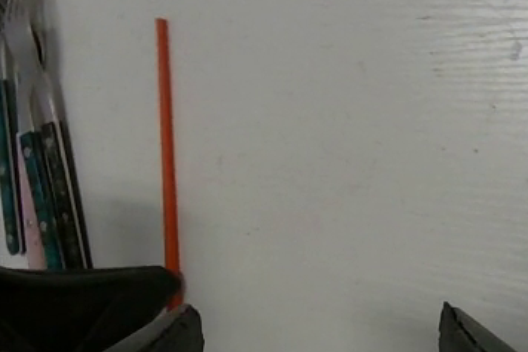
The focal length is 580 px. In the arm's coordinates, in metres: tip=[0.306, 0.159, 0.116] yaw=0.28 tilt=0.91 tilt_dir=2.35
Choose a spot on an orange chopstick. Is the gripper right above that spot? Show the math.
Orange chopstick: pixel (171, 214)
Where the gripper would land: (463, 268)
Offset right in the image ≈ -0.166 m
Offset up in the image ≈ 0.016 m
Image right, in the arm's axes = (cos(yaw), sin(yaw)) = (cos(0.28), sin(0.28)) = (0.961, 0.276)
Image up, in the arm's axes = (-sin(yaw), cos(yaw)) = (-0.276, 0.961)
Move = offset right * image right + offset up * image up = -0.166 * (0.961, 0.276) + 0.016 * (-0.276, 0.961) = (-0.164, -0.030) m
Goal = tip + move = (0.306, 0.159) + (-0.164, -0.030) = (0.142, 0.129) m
Distance to move = sqrt((-0.164)^2 + (-0.030)^2) = 0.167 m
Lined up (within 0.02 m)? 0.167 >= 0.02, so no
